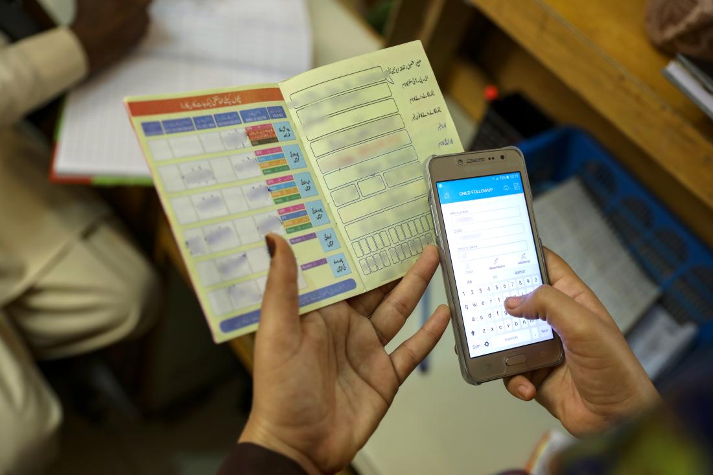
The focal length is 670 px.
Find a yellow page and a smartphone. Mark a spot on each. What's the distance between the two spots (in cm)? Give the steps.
Yellow page: pixel (240, 199), depth ≈ 42.1 cm
Smartphone: pixel (489, 260), depth ≈ 47.1 cm
Gap in the image plane ≈ 17.2 cm
Depth gap = 47.1 - 42.1 = 5.0 cm
Total distance = √(gap in the image plane² + depth gap²) = √(17.2² + 5.0²) = 17.9 cm
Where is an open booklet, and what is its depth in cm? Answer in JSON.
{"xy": [299, 178], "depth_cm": 44.5}
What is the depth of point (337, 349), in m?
0.442
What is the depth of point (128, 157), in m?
0.565
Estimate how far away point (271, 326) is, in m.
0.392
